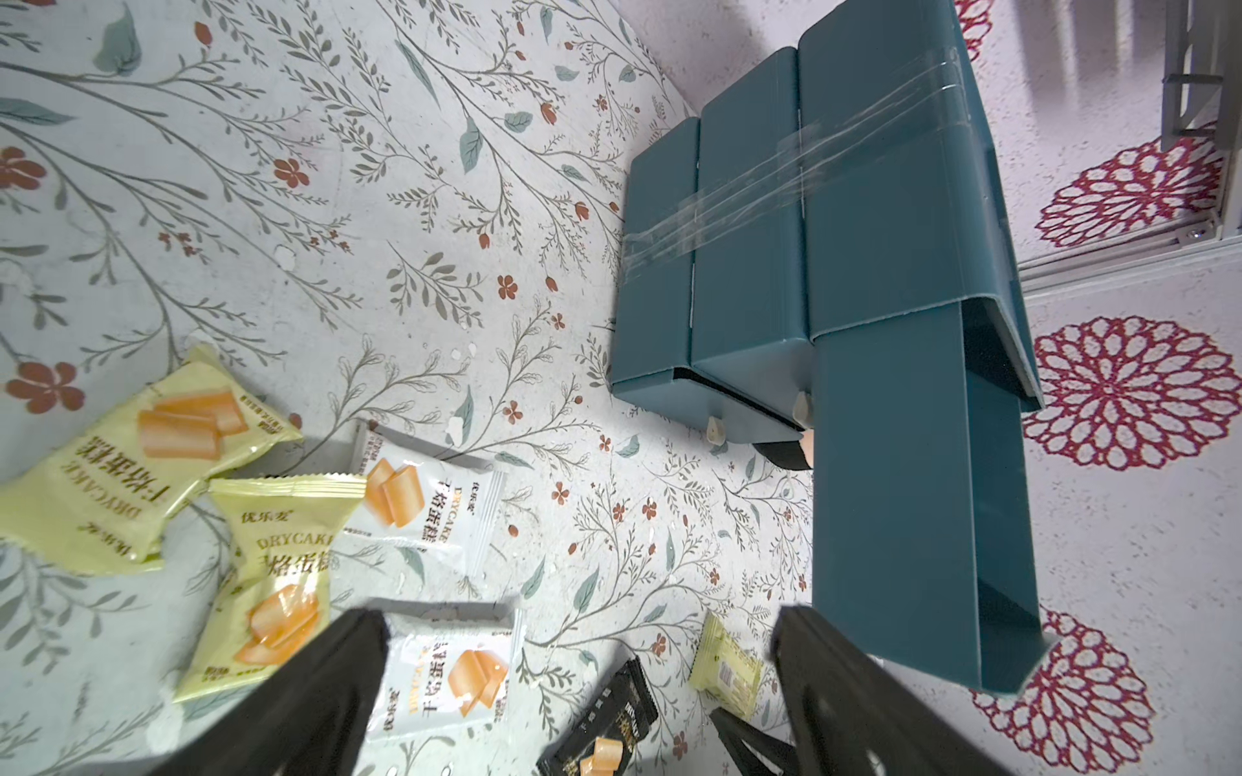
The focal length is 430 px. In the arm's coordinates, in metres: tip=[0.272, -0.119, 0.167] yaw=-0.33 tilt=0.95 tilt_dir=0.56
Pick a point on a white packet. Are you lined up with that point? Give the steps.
White packet: pixel (429, 507)
Spot straight below the gripper: (373, 551)
Offset right in the image ≈ 0.020 m
Offset up in the image ≈ 0.019 m
Image right, in the arm's axes = (cos(yaw), sin(yaw)) = (cos(-0.33), sin(-0.33)) = (0.946, -0.324)
Image up, in the arm's axes = (-sin(yaw), cos(yaw)) = (0.324, 0.946)
Move = offset right × image right + offset up × image up = 0.020 × (0.946, -0.324) + 0.019 × (0.324, 0.946) = (0.025, 0.011) m
Target = tip + move = (0.272, -0.119) + (0.025, 0.011) = (0.297, -0.108) m
Distance to move = √(0.025² + 0.011²) = 0.027 m
Lined up (within 0.02 m)? 0.027 ≥ 0.02, so no
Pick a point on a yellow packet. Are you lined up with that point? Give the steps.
Yellow packet: pixel (88, 510)
Spot straight below the gripper: (373, 551)
Offset right in the image ≈ -0.095 m
Offset up in the image ≈ 0.022 m
Image right, in the arm's axes = (cos(yaw), sin(yaw)) = (cos(-0.33), sin(-0.33)) = (0.946, -0.324)
Image up, in the arm's axes = (-sin(yaw), cos(yaw)) = (0.324, 0.946)
Move = offset right × image right + offset up × image up = -0.095 × (0.946, -0.324) + 0.022 × (0.324, 0.946) = (-0.083, 0.052) m
Target = tip + move = (0.272, -0.119) + (-0.083, 0.052) = (0.189, -0.067) m
Distance to move = √((-0.083)² + 0.052²) = 0.098 m
Lined up (within 0.02 m)? 0.098 ≥ 0.02, so no
